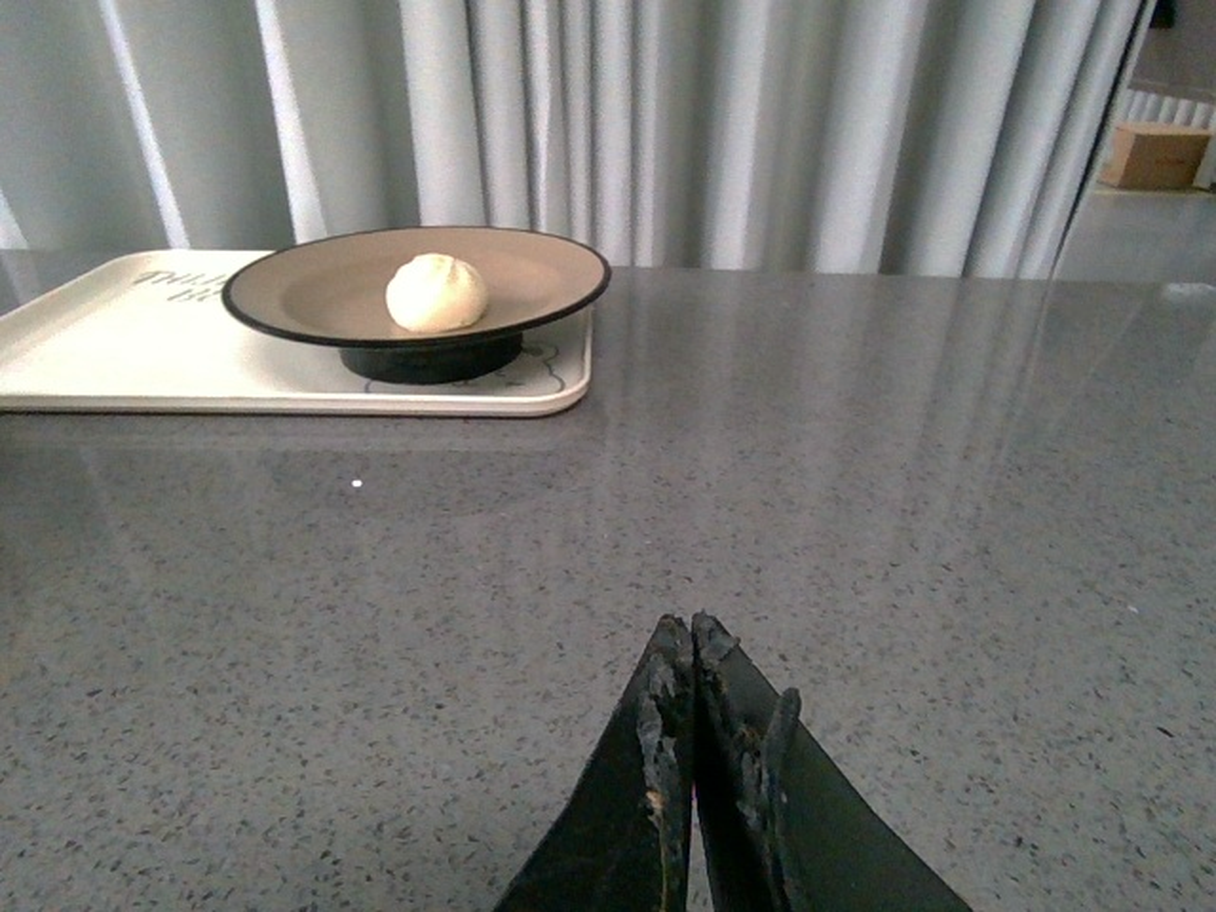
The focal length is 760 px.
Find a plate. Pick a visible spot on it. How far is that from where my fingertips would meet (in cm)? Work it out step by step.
Where the fingertips would meet: at (667, 635), depth ~ 10.0 cm
Plate: at (314, 293), depth ~ 47.1 cm
Forward = object depth - fingertip depth = 47.1 - 10.0 = 37.1 cm
Right of the fingertips ~ -19.1 cm
Down from the fingertips ~ -13.0 cm
Distance = sqrt(forward**2 + right**2 + down**2) = sqrt(37.1**2 + (-19.1)**2 + (-13.0)**2) = 43.7 cm
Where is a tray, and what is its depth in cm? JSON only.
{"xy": [137, 337], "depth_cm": 49.4}
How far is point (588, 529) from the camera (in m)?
0.322
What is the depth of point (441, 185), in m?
0.629
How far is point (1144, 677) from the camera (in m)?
0.256
